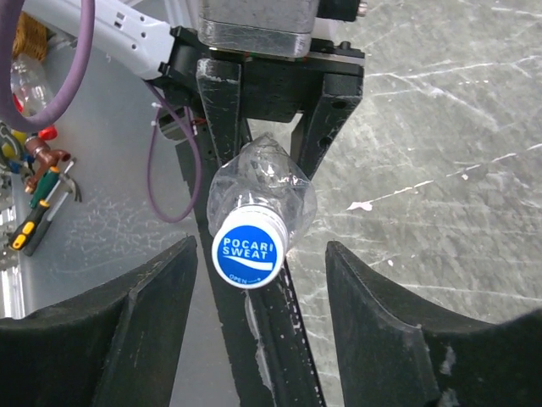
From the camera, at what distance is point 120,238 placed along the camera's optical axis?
617mm

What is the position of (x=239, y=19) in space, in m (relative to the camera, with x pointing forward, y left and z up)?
(0.127, 0.011, 0.064)

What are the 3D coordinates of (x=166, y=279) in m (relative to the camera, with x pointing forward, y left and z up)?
(0.107, 0.030, -0.022)

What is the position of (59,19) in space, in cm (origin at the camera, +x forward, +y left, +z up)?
(37.9, 22.0, 19.2)

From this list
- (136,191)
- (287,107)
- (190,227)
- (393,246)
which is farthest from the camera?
(136,191)

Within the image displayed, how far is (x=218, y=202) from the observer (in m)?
0.21

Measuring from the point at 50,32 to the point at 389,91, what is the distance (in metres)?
0.70

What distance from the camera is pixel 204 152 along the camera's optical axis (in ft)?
1.88

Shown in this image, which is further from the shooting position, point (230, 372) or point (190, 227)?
point (190, 227)

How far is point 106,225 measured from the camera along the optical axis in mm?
632

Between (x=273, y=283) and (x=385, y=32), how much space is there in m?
0.39

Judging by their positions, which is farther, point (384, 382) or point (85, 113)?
point (85, 113)

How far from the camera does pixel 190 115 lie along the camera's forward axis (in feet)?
1.90

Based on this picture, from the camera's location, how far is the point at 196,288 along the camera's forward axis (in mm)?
556

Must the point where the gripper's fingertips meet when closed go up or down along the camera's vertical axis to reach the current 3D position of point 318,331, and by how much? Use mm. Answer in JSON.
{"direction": "down", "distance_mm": 153}

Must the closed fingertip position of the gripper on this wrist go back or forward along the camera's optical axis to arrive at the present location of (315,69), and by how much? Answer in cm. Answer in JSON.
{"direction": "forward", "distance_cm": 3.3}

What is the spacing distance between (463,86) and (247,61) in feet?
1.32

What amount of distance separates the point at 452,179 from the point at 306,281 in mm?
233

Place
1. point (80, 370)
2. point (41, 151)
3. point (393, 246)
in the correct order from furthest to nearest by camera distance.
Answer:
1. point (41, 151)
2. point (393, 246)
3. point (80, 370)

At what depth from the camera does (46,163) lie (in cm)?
67.7

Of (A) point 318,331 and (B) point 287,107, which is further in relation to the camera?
(A) point 318,331

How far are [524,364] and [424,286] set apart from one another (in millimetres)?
462

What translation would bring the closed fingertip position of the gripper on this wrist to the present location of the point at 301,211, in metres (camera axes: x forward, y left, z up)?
(0.053, -0.021, 0.014)

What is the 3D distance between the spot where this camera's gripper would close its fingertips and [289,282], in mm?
376

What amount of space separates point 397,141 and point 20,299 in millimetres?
710

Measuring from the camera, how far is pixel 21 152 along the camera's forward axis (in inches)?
26.29

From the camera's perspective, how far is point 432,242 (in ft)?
1.51
